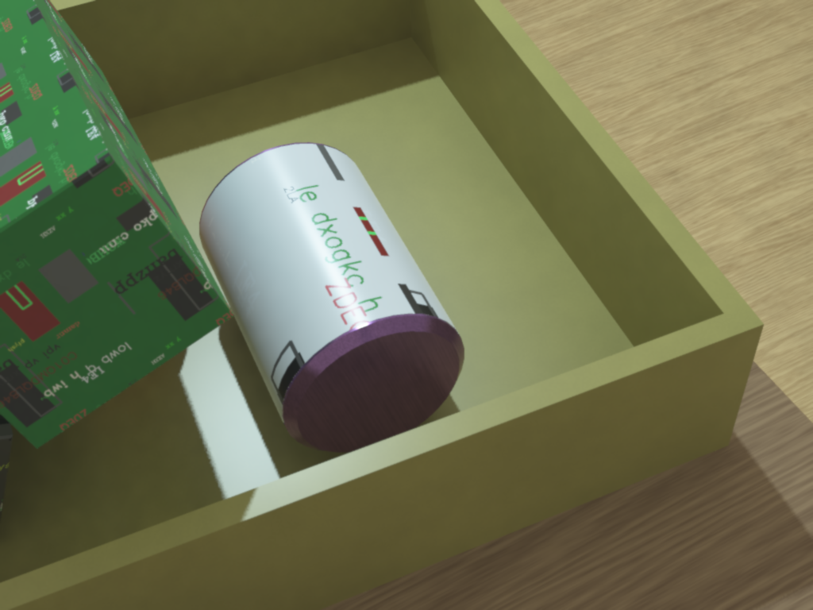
Which is more close to camera, point (464, 391) or point (51, 159)? Answer: point (51, 159)
Report the depth value at point (683, 214). In centimetres, please. Answer: 162.9 cm
How far off is the can located at (329, 299) from whoever took this picture? In centimetres, please. Answer: 46.4 cm
Which of point (171, 125) and point (391, 439) is at the greater distance from the camera? Answer: point (171, 125)
is the camera less than 20 cm away from point (405, 504) Answer: no
What's the z-distance of point (482, 38) from the camera? In centimetres, please. Answer: 58.7 cm
